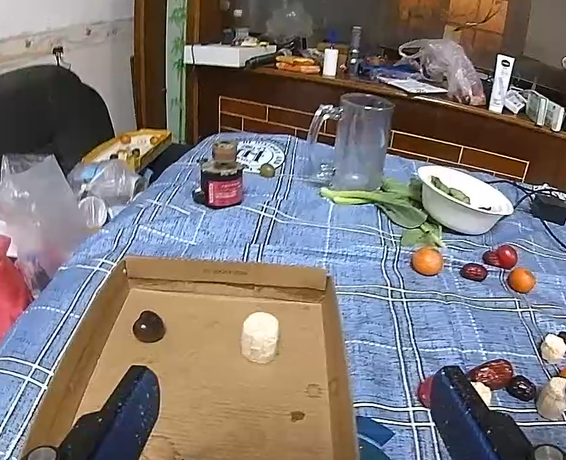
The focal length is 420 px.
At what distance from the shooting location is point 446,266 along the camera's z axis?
0.474 metres

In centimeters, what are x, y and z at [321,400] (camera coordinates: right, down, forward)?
(3.0, 13.1, 30.0)

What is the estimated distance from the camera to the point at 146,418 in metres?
0.102

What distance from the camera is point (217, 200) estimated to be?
55.2cm

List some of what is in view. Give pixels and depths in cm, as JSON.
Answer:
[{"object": "shallow cardboard tray", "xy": [223, 272], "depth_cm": 39.0}]

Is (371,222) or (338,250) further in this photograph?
(371,222)

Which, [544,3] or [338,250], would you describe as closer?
[338,250]

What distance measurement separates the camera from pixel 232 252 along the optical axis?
0.454m

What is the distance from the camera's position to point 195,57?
1229 millimetres

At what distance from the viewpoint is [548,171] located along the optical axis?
3.251 ft

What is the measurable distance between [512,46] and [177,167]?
3.354 ft

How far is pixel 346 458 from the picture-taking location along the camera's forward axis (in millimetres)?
233

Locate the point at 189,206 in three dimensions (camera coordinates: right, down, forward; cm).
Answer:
(-12.5, -3.2, 54.8)

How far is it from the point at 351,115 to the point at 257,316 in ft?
1.129

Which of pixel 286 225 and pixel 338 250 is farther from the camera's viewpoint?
pixel 286 225

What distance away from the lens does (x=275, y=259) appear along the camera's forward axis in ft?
1.497

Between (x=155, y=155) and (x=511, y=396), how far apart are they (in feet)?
3.911

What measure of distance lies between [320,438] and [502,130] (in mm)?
1006
